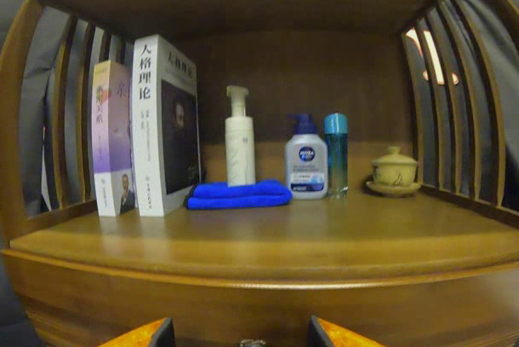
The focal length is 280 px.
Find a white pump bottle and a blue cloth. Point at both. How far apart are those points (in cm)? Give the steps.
White pump bottle: pixel (236, 124), depth ≈ 39.2 cm
Blue cloth: pixel (263, 194), depth ≈ 35.1 cm
Difference across the image ≈ 12.9 cm
Depth difference = 39.2 - 35.1 = 4.1 cm
Straight-line distance = sqrt(difference across the image^2 + depth difference^2) = sqrt(12.9^2 + 4.1^2) = 13.5 cm
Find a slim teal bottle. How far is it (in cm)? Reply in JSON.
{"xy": [335, 126], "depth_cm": 37.5}
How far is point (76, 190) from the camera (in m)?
0.349
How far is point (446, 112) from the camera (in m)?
0.317
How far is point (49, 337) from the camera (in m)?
0.213
